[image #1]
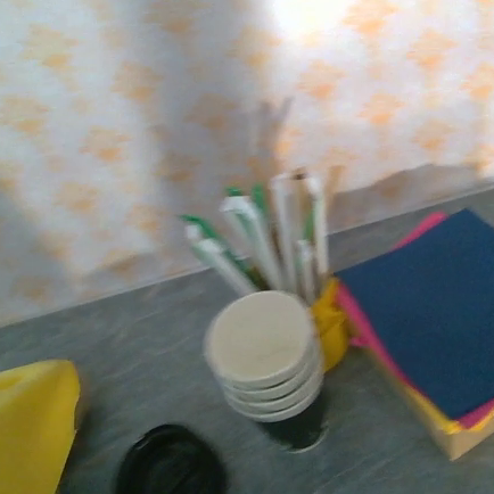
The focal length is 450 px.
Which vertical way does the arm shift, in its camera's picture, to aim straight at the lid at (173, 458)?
Down.
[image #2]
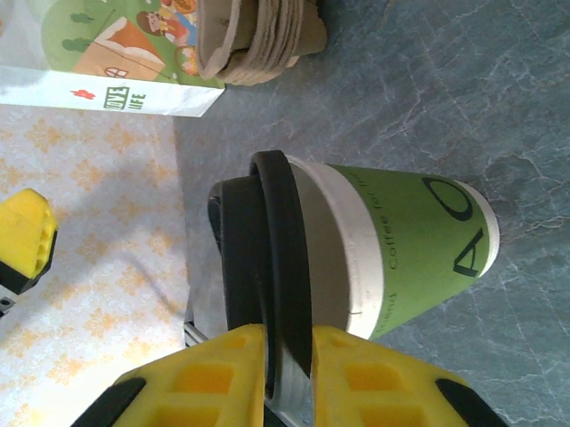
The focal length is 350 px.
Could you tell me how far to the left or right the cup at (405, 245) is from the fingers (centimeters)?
Right: 4.1cm.
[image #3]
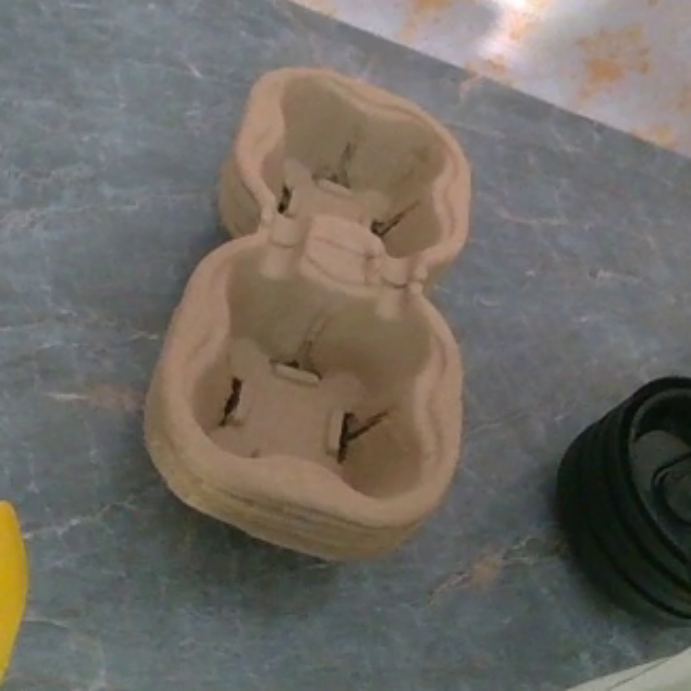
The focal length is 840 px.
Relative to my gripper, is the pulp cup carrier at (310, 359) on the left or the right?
Left.
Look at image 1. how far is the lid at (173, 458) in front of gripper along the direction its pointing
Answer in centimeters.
20.4cm.
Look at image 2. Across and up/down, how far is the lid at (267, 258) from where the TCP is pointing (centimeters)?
Left: 0.6cm, up: 1.8cm.
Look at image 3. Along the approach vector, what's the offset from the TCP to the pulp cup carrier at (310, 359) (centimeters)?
20.6cm.
